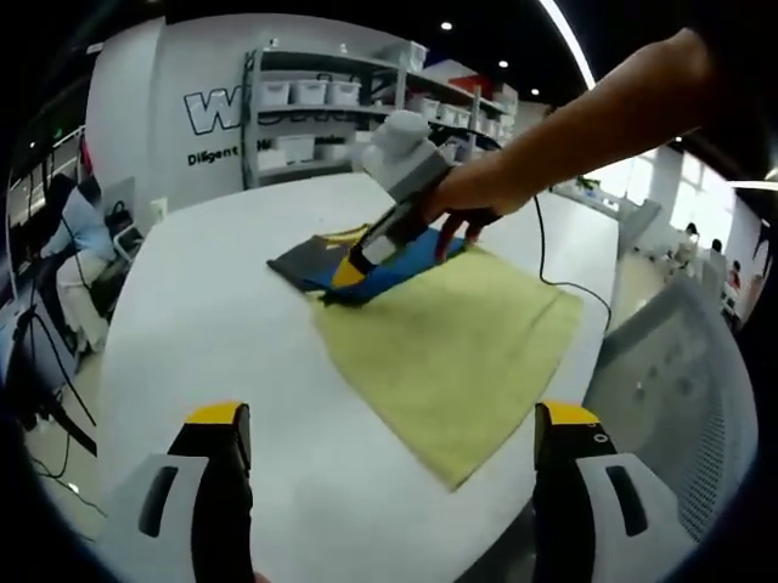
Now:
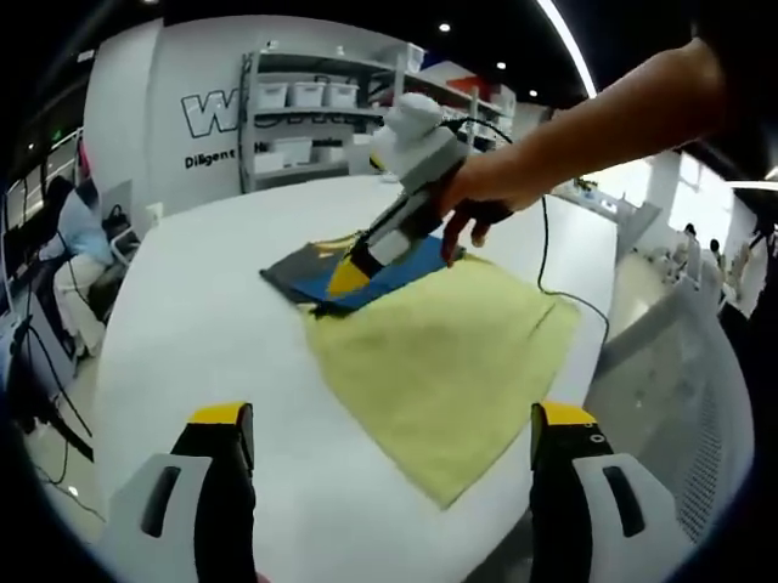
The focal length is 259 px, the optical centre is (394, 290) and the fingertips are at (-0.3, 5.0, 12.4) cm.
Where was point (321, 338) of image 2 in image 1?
[330, 325]
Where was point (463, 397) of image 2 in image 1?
[470, 383]
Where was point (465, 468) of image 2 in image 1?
[474, 449]
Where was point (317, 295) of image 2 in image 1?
[326, 284]
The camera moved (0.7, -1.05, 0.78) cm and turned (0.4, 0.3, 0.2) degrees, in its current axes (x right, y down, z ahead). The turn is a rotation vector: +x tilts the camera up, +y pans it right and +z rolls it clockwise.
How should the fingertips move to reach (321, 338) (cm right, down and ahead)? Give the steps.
Same point in image 1: (330, 325)
Lens distortion: small
With the camera's turn undone = (330, 325) rotated by (-0.4, -0.3, -0.2) degrees = (329, 327)
Parallax in y = 327 - 338 = -11 px
Pixels from centre = 327 - 290 = 37 px
Depth = (focal length · move down - pixels from centre · move ahead) / parallax = (259 · (-1.05) - 37 · 0.78) / (-11) = (-271.95 - 28.86) / (-11) = -300.81 / (-11) = 27.3 cm
Right of the camera ≈ -8.0 cm
Down from the camera ≈ 5.2 cm
Offset = (right, down, depth) - fingertips = (-8.0, 5.2, 27.3) - (-0.3, 5.0, 12.4) = (-7.7, 0.2, 14.9) cm
Between the fingers? no
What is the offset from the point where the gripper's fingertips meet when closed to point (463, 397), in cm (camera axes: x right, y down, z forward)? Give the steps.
Same point in image 1: (470, 383)
Lens distortion: too large to triangulate
Depth by eye ≈ 21.7 cm
Right of the camera ≈ 6.4 cm
Down from the camera ≈ 9.8 cm
Offset = (right, down, depth) - fingertips = (6.4, 9.8, 21.7) - (-0.3, 5.0, 12.4) = (6.7, 4.8, 9.3) cm
Between the fingers? no
